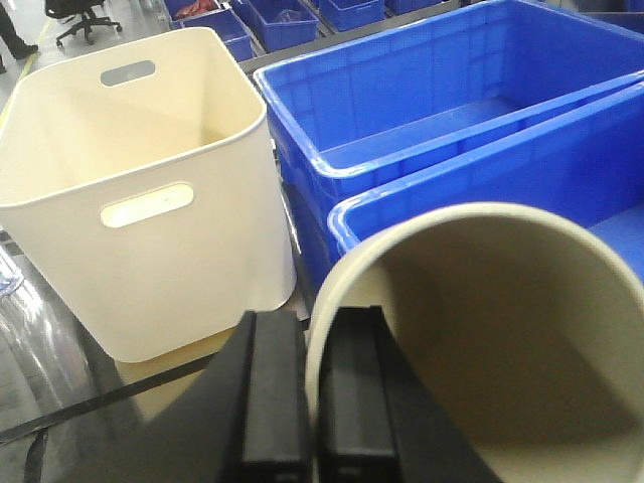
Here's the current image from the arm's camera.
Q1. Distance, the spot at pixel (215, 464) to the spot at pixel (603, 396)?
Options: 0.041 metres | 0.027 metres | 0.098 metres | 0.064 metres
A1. 0.098 metres

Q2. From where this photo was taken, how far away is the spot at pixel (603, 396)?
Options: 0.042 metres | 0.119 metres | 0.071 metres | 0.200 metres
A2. 0.119 metres

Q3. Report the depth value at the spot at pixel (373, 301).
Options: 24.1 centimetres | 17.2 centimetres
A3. 17.2 centimetres

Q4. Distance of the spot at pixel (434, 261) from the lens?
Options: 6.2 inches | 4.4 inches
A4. 6.2 inches

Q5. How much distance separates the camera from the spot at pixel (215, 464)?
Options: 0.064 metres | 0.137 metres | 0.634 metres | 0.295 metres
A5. 0.064 metres

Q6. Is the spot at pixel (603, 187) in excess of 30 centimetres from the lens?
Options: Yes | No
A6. Yes

